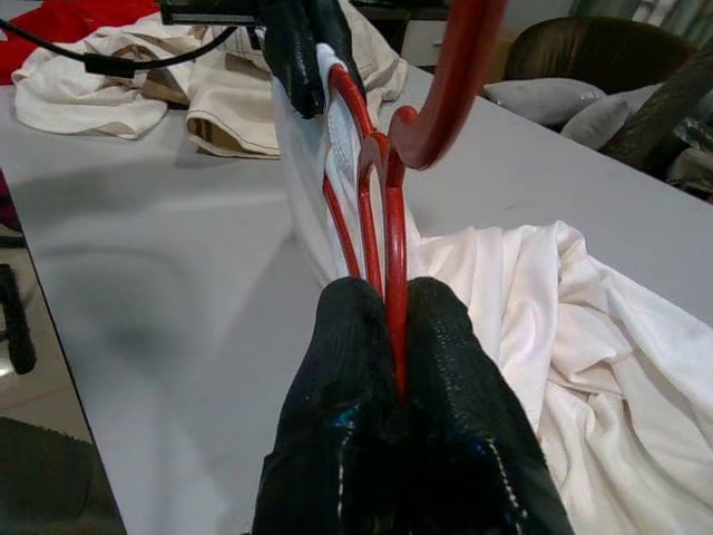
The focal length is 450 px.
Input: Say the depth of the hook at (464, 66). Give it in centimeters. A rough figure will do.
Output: Close to 5 centimeters.
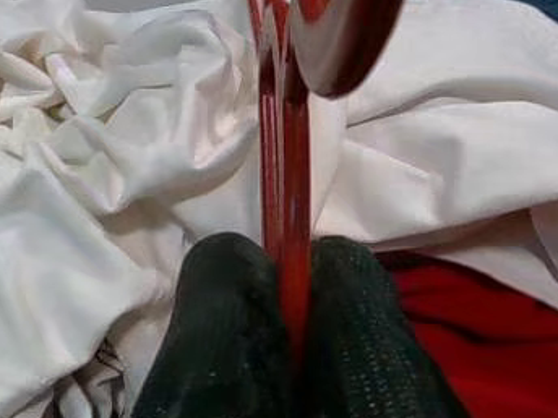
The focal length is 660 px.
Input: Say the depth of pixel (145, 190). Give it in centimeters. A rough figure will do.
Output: Close to 19 centimeters.
